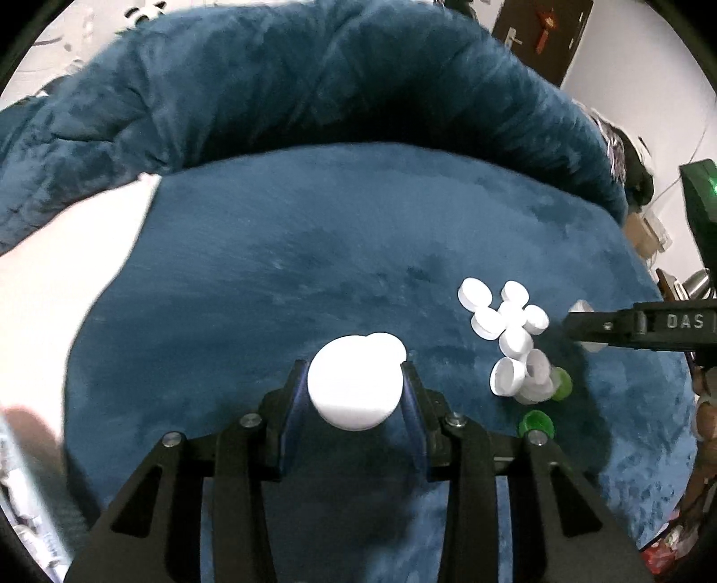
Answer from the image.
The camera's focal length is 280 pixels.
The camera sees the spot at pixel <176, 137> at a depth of 0.272 metres.
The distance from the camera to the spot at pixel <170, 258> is 0.219 metres.
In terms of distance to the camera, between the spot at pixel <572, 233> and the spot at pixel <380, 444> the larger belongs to the spot at pixel <572, 233>.
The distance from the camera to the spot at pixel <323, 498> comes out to 0.131 metres.
